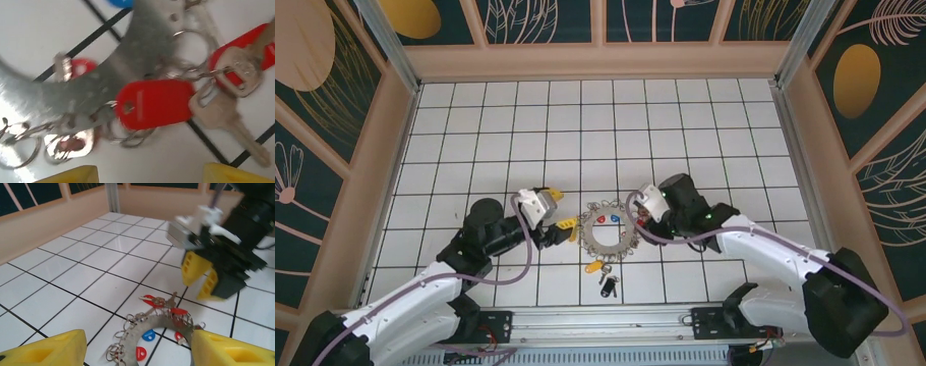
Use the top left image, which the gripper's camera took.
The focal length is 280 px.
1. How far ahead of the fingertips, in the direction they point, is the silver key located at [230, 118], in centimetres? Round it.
roughly 5 centimeters
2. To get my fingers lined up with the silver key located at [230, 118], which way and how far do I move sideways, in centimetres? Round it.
4 centimeters right
